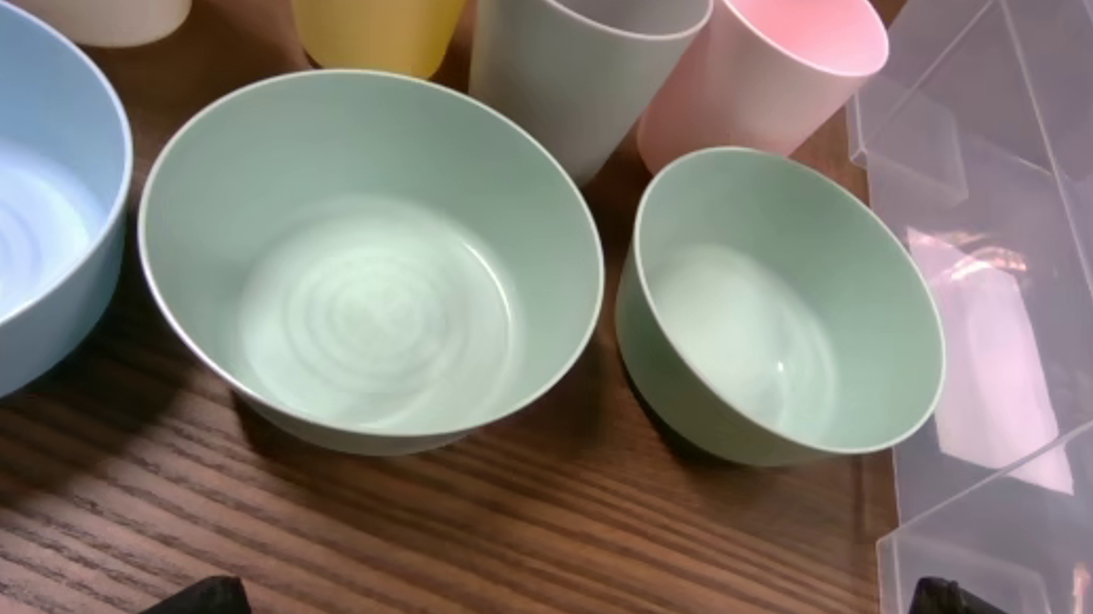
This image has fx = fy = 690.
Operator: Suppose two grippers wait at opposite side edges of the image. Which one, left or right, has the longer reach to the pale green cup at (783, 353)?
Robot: left
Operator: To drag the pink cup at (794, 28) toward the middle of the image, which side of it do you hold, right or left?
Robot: left
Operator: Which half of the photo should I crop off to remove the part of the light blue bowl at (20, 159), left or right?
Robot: left
